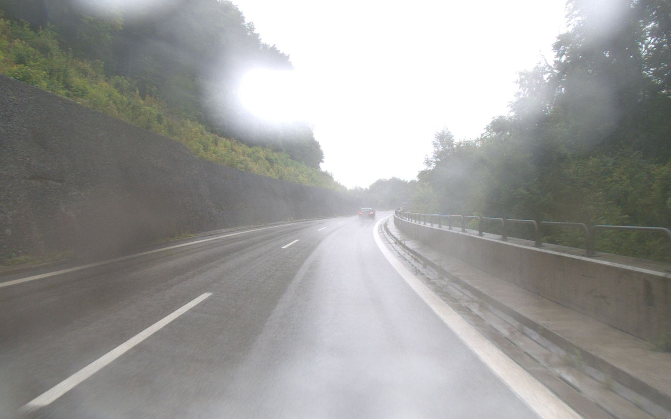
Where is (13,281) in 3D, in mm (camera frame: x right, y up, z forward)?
(-6357, -1356, 11478)

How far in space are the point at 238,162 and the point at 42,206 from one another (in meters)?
42.1

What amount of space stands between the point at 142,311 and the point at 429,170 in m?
46.4

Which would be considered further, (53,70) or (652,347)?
(53,70)

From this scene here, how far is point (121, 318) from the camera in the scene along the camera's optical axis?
7970 mm

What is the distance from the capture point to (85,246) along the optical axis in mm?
17878

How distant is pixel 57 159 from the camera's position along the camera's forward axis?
17.9 metres

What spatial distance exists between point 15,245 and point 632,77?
3359cm

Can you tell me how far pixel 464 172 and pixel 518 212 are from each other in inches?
1113

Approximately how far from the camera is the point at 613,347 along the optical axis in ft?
18.9

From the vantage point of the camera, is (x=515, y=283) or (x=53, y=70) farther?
(x=53, y=70)

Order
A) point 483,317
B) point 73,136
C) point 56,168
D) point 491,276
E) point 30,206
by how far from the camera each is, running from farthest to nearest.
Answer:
point 73,136 → point 56,168 → point 30,206 → point 491,276 → point 483,317

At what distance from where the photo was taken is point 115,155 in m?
23.0

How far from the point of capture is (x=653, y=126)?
3692 centimetres

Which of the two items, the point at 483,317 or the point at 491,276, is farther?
the point at 491,276

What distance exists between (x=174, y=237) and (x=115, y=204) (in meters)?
4.66

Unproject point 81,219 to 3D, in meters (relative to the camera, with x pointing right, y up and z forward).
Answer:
(-8.01, -0.30, 18.31)

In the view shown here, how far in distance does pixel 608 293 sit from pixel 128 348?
5558mm

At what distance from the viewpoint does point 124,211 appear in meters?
21.7

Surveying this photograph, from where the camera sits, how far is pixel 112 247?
19287mm

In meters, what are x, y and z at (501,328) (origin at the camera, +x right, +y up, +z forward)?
(2.27, -1.54, 7.88)

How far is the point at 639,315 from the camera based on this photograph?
6.27 metres

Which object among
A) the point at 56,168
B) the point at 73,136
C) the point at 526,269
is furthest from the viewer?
the point at 73,136
